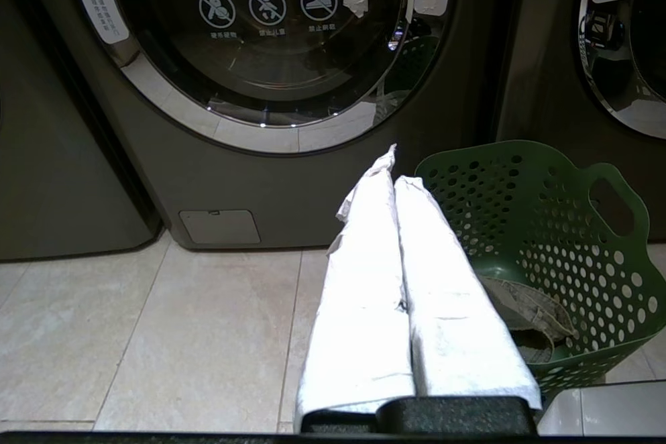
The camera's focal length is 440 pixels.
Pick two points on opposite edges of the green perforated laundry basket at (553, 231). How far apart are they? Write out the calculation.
True span ≈ 38.9 cm
Opposite edges: (502, 142), (626, 356)
Span in the image = √((626 - 502)² + (356 - 142)²) = 247 px
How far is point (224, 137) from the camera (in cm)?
77.5
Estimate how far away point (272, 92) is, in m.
0.737
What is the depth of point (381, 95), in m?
0.731
